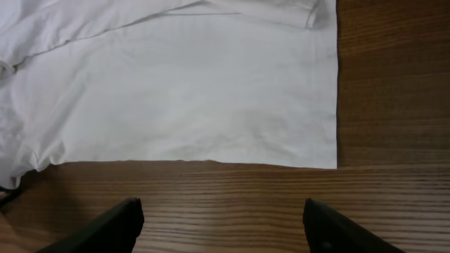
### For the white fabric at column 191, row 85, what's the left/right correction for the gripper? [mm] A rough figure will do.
left 41

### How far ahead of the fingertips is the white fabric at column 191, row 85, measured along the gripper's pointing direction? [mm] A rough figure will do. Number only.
214

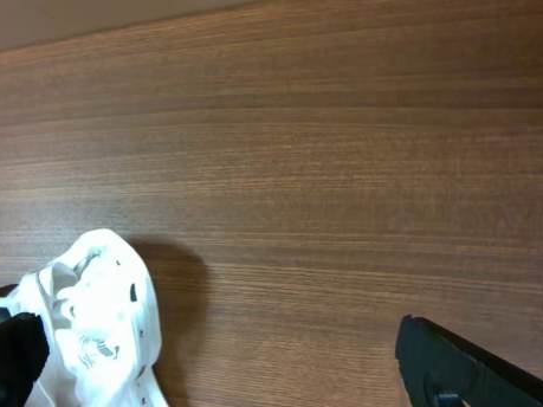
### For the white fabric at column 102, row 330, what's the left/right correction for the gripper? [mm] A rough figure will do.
left 76

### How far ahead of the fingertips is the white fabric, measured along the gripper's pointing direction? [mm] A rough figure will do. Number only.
111

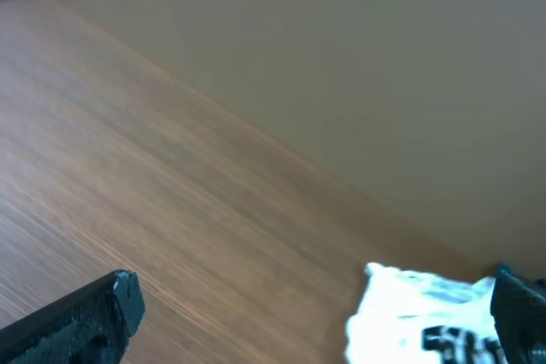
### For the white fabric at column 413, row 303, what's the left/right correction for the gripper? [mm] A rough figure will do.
right 108

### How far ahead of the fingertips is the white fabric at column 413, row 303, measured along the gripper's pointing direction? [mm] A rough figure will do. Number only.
254

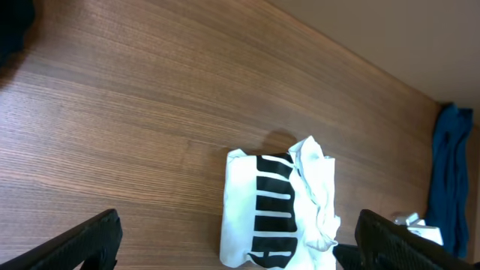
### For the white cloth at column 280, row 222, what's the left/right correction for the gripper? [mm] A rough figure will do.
right 62

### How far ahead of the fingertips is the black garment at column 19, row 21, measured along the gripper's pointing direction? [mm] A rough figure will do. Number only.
231

